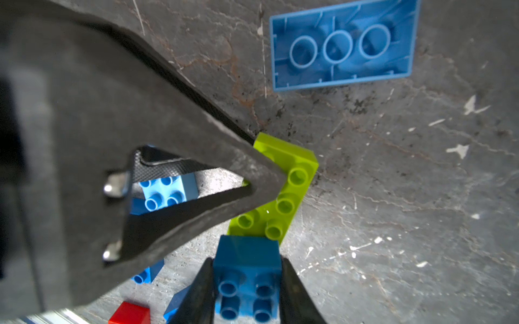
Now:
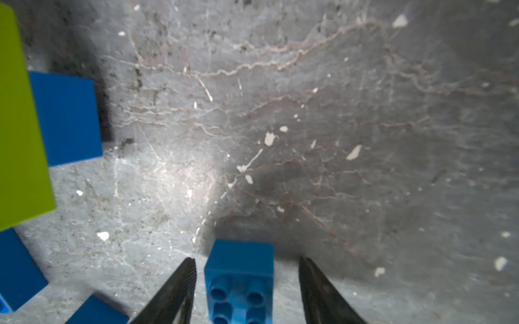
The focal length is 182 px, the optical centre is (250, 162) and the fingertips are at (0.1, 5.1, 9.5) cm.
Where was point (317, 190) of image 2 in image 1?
[391, 275]
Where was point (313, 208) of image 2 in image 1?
[383, 283]
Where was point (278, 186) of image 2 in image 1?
[369, 265]
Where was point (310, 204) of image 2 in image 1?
[383, 280]
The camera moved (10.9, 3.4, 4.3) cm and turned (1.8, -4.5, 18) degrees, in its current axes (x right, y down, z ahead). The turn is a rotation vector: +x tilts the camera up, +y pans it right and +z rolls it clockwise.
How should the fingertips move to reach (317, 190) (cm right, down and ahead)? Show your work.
Match in image 1: (391, 275)
Lens distortion: small
Without the rotation = (391, 275) rotated by (-1.8, 4.5, -18) degrees = (451, 235)
Disparity in x = 451 - 317 = 134 px
Pixels from centre = 451 - 250 = 201 px
Depth = (focal length * move right - pixels from centre * move ahead) / disparity = (182 * 10.9 - 201 * 4.3) / 134 = (1983.8 - 864.3) / 134 = 1119.5 / 134 = 8.4 cm
Right of the camera = (x - centre x) * depth / focal length = (317 - 250) * 8.4 / 182 = 3.1 cm
Down from the camera = (y - centre y) * depth / focal length = (190 - 162) * 8.4 / 182 = 1.3 cm
From the fingertips = (right, down, depth) - fingertips = (3.1, 1.3, 8.4) - (0.1, 5.1, 9.5) = (3.0, -3.8, -1.1) cm
Is that point where the fingertips would close? no
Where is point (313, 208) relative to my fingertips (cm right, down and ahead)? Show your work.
Match in image 1: (383, 283)
Lens distortion: small
Without the rotation = (383, 283) rotated by (-1.8, 4.5, -18) degrees = (445, 246)
Disparity in x = 445 - 313 = 132 px
Pixels from centre = 445 - 250 = 195 px
Depth = (focal length * move right - pixels from centre * move ahead) / disparity = (182 * 10.9 - 195 * 4.3) / 132 = (1983.8 - 838.5) / 132 = 1145.3 / 132 = 8.7 cm
Right of the camera = (x - centre x) * depth / focal length = (313 - 250) * 8.7 / 182 = 3.0 cm
Down from the camera = (y - centre y) * depth / focal length = (208 - 162) * 8.7 / 182 = 2.2 cm
From the fingertips = (right, down, depth) - fingertips = (3.0, 2.2, 8.7) - (0.1, 5.1, 9.5) = (2.9, -2.9, -0.8) cm
Is that point where the fingertips would close? no
